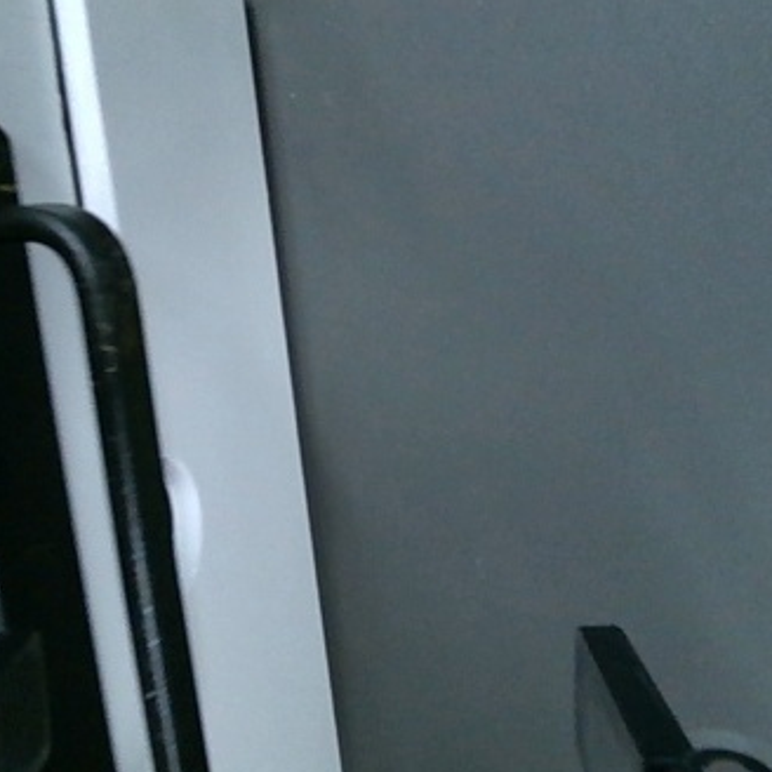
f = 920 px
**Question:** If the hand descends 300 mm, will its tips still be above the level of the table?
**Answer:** no

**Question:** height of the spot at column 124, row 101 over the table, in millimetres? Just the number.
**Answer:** 100

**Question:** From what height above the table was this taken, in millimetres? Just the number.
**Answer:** 316

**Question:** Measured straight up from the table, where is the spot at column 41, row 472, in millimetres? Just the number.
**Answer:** 151

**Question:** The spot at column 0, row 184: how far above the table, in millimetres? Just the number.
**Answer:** 149

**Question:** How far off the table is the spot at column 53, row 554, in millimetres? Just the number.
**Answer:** 151

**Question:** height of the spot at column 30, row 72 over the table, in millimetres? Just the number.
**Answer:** 128

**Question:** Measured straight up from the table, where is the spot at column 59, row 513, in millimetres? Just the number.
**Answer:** 147

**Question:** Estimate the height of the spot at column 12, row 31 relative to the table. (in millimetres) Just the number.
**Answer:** 133

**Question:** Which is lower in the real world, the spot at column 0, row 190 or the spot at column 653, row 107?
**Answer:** spot at column 653, row 107

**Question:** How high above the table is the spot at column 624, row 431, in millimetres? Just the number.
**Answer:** 0

